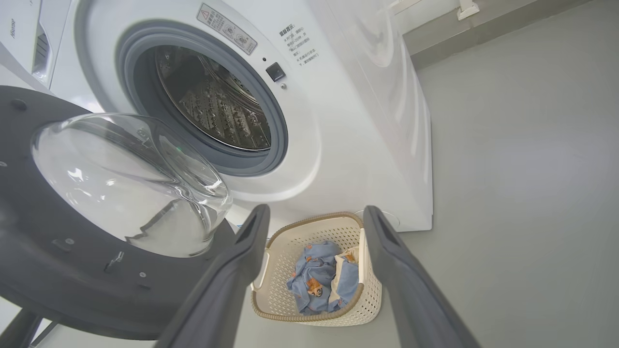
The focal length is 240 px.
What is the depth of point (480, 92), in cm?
71.1
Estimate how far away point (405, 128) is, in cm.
48.1
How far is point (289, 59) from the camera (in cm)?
29.9
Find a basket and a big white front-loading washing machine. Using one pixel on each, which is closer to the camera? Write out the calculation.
Basket: pixel (336, 227), depth ≈ 58.9 cm
Big white front-loading washing machine: pixel (276, 79), depth ≈ 34.6 cm
Compare the depths: 34.6 < 58.9
Closer: big white front-loading washing machine
